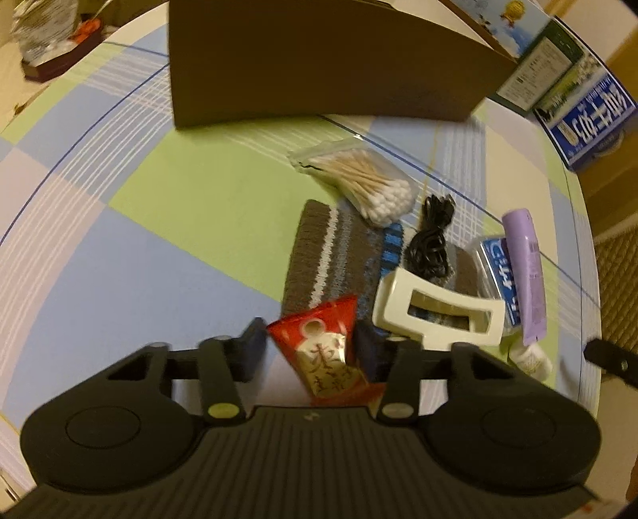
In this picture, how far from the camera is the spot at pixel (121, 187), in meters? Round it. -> 0.17 m
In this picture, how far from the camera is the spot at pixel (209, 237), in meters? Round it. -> 0.18 m
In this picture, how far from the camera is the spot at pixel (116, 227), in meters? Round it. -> 0.16 m
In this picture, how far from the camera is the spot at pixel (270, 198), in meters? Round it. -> 0.20 m
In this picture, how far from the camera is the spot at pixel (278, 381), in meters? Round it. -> 0.16 m
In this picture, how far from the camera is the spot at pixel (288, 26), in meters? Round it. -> 0.15 m
